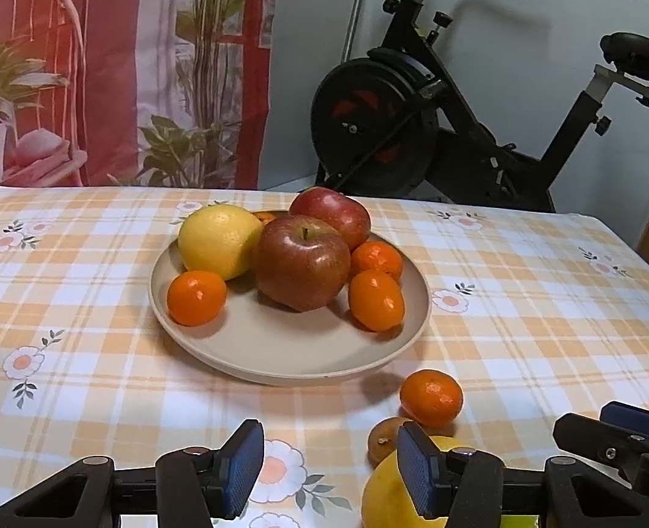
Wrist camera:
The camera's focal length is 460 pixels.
Input: Please tell me whether the large yellow citrus at (399, 514) or the point at (311, 136) is farther from the camera.
Output: the point at (311, 136)
Input: From this vantage point, how far off is the point at (366, 34), in meters?
Output: 1.566 metres
Input: Looking at this photo, what's the depth of the loose orange tangerine at (430, 397), in meters?
Output: 0.236 metres
Input: Please determine how far apart the large yellow citrus at (399, 514) and the loose orange tangerine at (430, 397) are. (in meters)
Output: 0.087 metres
Input: how far away is the point at (290, 249) from the camera in this shot
(in meters)
Output: 0.288 metres
Input: Compute the norm of the vector from the point at (99, 225) to the point at (311, 136). (in meters)
Output: 1.385 metres
Input: what's the real distance the point at (620, 46) to the point at (290, 249)
(in meters)
Output: 0.981 metres
Input: In this image, is the point at (99, 225) over 0.6 metres away from the camera? True or false?
Output: false
